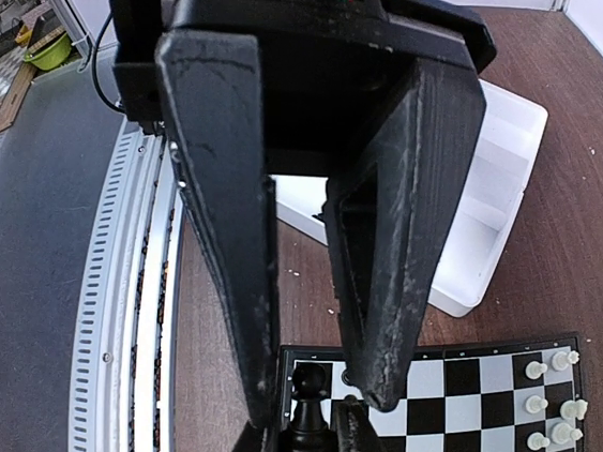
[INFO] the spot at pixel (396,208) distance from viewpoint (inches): 2.8
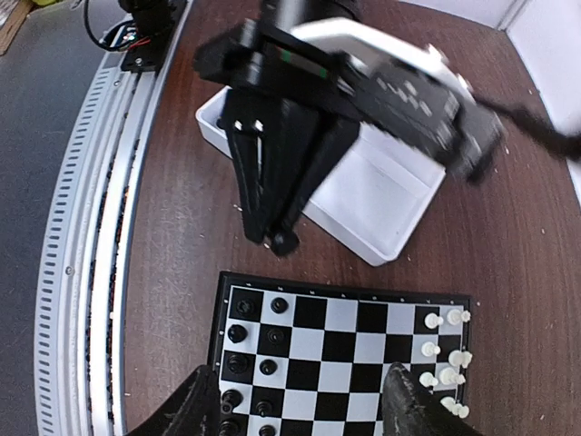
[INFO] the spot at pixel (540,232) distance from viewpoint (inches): 14.3
